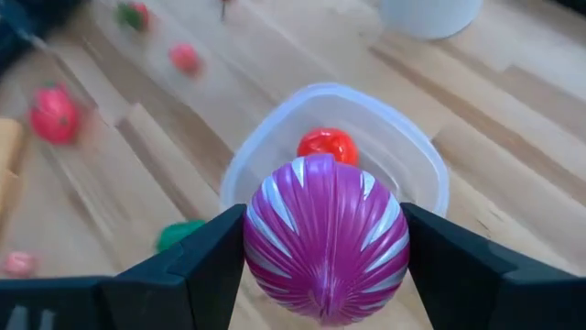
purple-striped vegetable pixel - x=326, y=236
